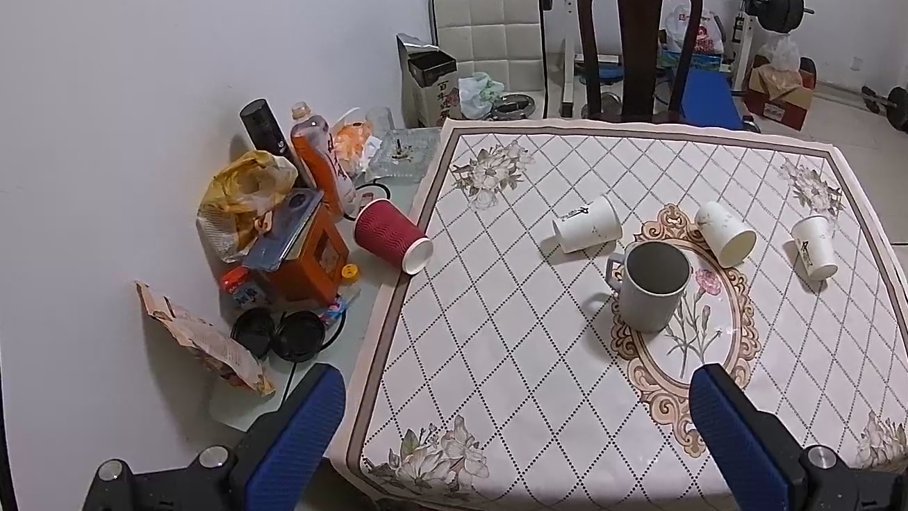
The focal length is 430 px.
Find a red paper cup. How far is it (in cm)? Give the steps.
Pixel: (385, 233)
Endpoints: (361, 211), (423, 267)
Span in pixels = sqrt((423 - 361)**2 + (267 - 211)**2) = 84 px
Physical span ~ 13.0 cm
Depth = focal length * physical span / span in pixels = 430 * 13.0 / 84 = 66.5 cm
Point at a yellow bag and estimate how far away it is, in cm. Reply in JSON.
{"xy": [258, 180], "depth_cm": 58.5}
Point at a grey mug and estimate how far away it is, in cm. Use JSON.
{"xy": [656, 268], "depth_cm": 52.3}
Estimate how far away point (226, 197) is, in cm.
53.3
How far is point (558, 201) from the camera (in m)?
0.718
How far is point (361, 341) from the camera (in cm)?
57.7
